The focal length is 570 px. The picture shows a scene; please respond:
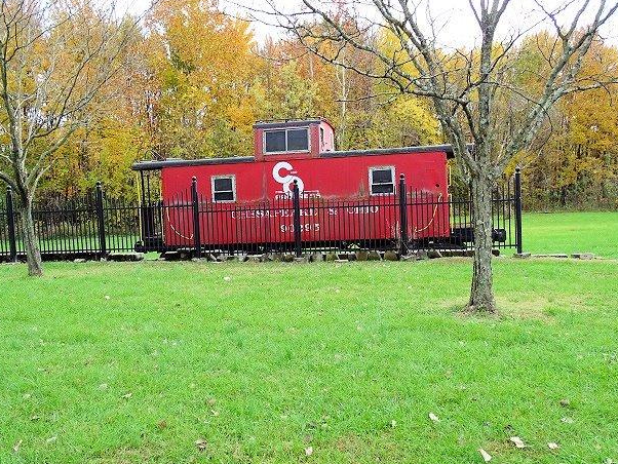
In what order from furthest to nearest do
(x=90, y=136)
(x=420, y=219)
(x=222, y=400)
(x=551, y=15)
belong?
1. (x=90, y=136)
2. (x=420, y=219)
3. (x=551, y=15)
4. (x=222, y=400)

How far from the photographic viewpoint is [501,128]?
20069 millimetres

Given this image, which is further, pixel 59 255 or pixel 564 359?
pixel 59 255

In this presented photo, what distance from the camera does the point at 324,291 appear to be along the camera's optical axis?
27.6ft

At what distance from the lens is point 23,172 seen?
1077cm

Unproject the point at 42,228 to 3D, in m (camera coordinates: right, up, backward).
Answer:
(-7.68, 0.10, -16.51)

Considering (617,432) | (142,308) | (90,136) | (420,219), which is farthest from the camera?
(90,136)

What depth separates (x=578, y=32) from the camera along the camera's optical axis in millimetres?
8408

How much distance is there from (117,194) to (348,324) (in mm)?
23218

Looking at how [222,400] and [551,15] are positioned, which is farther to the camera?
[551,15]

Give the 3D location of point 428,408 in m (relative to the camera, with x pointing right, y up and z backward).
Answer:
(0.79, -1.16, -3.79)

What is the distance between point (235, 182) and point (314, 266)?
3.57m

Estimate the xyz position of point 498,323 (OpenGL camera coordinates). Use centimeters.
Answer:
(194, -94, -587)

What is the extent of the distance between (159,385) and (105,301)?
153 inches

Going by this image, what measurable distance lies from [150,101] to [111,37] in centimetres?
1911

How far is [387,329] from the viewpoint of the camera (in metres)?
5.82

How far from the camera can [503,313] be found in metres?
6.42

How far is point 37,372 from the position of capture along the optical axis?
15.5 ft

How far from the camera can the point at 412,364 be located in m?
4.61

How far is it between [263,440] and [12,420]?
5.73 feet

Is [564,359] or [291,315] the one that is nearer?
[564,359]

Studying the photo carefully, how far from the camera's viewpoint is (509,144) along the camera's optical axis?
6.19 metres

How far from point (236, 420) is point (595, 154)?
3998cm
